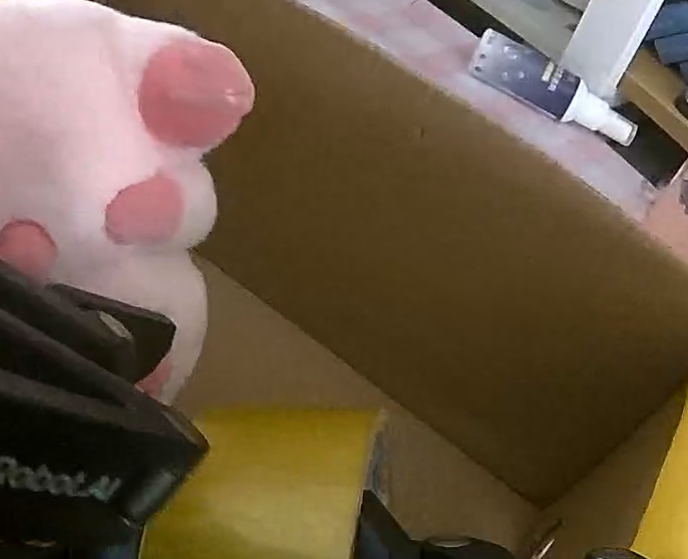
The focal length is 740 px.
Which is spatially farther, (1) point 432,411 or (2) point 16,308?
(1) point 432,411

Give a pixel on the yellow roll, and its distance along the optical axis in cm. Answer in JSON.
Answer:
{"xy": [258, 517], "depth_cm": 10.7}

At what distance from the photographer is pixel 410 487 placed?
250mm

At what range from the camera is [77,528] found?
3.20 inches

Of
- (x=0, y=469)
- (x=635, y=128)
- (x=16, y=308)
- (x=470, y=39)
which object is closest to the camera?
(x=0, y=469)

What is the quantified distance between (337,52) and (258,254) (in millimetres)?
85

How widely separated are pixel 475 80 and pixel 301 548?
0.41 metres

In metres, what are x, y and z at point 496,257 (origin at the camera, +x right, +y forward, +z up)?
(0.044, 0.214, 0.007)

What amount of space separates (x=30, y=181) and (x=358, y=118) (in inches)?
4.44

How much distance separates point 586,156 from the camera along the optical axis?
1.450 ft

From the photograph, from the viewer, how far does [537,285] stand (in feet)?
0.69

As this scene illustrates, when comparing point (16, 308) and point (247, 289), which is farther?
point (247, 289)

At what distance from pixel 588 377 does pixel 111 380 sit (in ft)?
0.53

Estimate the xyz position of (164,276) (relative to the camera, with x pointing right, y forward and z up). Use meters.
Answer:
(-0.037, 0.151, 0.001)

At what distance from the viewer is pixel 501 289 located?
21.7 cm

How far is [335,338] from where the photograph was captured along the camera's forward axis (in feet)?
0.88

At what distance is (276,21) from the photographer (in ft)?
0.71

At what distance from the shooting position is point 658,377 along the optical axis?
20.1 cm
